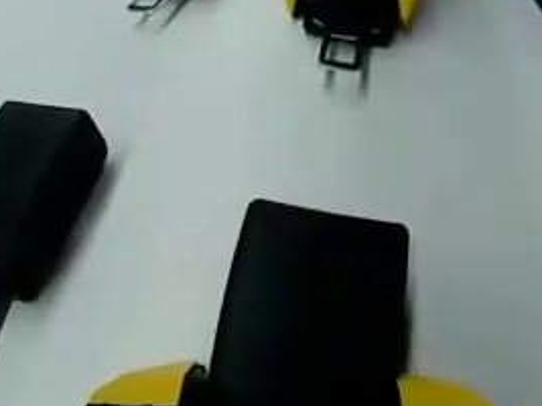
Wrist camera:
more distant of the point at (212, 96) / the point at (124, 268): The point at (212, 96)
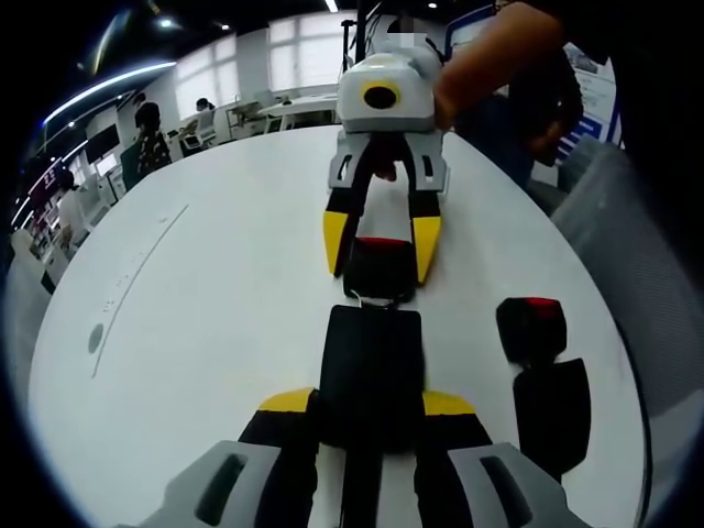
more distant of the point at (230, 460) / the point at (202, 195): The point at (202, 195)
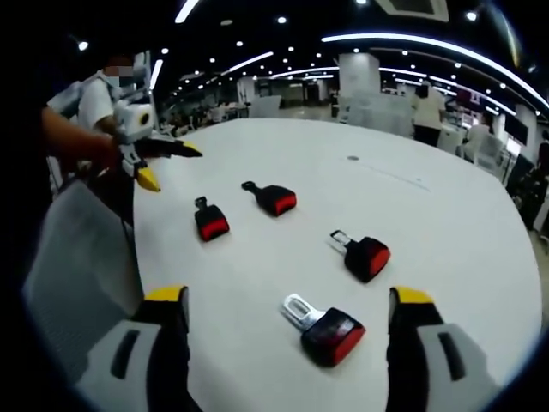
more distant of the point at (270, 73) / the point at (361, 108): The point at (270, 73)
